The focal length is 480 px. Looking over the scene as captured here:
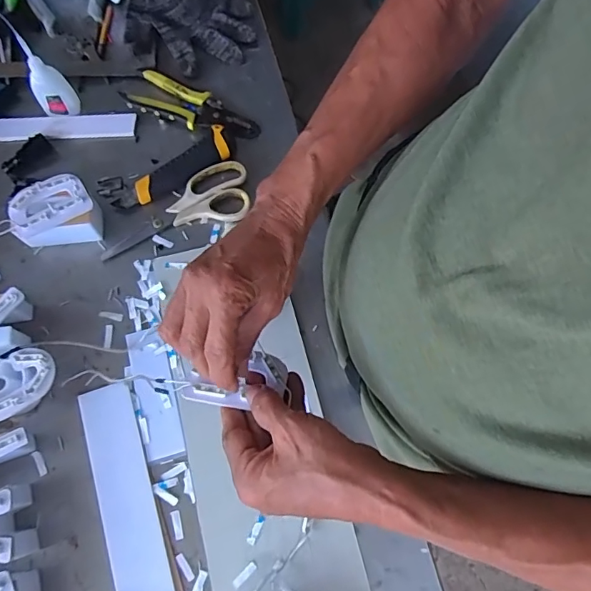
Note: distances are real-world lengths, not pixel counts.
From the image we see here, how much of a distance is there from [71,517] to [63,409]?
0.10m

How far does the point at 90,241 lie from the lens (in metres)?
0.55

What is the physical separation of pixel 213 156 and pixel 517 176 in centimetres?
39.9

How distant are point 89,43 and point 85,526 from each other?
583mm

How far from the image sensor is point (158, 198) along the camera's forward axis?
566 millimetres

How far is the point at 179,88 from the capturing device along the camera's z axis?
60.0cm

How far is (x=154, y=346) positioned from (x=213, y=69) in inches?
14.72

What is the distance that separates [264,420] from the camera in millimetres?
335

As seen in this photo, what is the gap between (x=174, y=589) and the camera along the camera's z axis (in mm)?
440

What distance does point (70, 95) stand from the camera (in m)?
0.58

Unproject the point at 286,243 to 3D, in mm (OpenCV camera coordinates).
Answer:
(-7, -38, 348)

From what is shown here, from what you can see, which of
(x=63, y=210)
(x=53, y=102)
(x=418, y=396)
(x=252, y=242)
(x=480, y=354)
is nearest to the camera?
(x=480, y=354)

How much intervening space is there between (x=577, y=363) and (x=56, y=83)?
604mm

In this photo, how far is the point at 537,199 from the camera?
0.762 feet

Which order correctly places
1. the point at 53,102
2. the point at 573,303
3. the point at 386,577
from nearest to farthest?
1. the point at 573,303
2. the point at 386,577
3. the point at 53,102

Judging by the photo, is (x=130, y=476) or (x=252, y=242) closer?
(x=252, y=242)

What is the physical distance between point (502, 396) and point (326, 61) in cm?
155.6

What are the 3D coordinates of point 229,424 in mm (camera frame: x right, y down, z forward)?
(-50, 97, 363)

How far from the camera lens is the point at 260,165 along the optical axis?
582mm

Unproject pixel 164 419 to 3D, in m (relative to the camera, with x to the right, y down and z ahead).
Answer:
(-0.133, 0.125, 0.487)

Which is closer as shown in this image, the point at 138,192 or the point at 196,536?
the point at 196,536

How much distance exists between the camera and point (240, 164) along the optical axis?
57.2 cm

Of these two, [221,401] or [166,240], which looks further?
[166,240]
